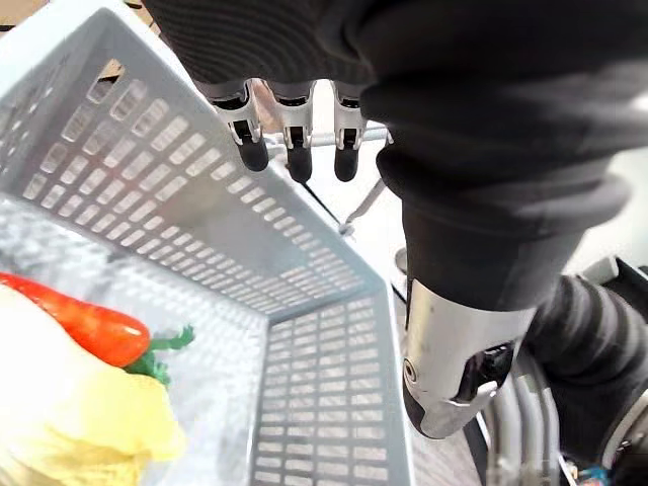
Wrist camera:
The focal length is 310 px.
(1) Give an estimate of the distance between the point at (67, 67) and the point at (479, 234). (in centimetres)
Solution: 20.6 centimetres
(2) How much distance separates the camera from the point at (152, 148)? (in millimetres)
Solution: 211 millimetres
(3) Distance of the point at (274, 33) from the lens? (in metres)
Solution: 0.069 metres
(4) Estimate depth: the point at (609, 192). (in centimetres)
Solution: 6.5 centimetres
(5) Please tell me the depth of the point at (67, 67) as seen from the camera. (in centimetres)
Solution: 15.3 centimetres
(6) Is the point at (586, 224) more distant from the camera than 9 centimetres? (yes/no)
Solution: No
